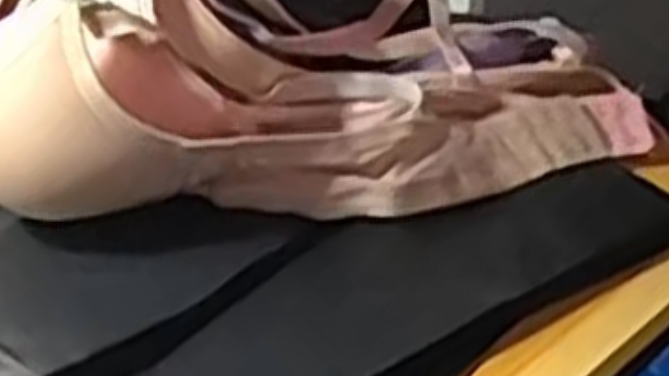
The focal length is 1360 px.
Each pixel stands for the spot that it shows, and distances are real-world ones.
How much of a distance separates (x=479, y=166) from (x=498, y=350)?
4.12 inches

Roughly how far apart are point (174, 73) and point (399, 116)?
0.122 metres

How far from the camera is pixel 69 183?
0.587 meters

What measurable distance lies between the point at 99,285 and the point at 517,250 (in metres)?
0.188

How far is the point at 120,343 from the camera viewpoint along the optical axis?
0.545 meters

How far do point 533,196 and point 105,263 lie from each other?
209 mm

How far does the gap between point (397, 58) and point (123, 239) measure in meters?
0.178

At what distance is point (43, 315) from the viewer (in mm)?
569

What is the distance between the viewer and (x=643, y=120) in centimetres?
70.8

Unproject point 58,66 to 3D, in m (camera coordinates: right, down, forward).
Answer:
(-0.115, -0.051, 0.562)

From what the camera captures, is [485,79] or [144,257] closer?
[144,257]

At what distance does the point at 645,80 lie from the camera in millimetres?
1959

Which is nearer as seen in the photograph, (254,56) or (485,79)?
(254,56)

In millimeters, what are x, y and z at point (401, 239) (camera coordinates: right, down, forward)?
(31, 24, 645)

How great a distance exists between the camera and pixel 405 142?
64.1 cm

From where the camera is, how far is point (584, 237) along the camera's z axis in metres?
0.643

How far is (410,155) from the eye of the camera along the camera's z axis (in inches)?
25.27

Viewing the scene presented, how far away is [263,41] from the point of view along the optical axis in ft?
2.102

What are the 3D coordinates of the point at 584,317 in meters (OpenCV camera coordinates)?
(0.114, 0.060, 0.632)

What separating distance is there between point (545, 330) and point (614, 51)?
4.577 feet
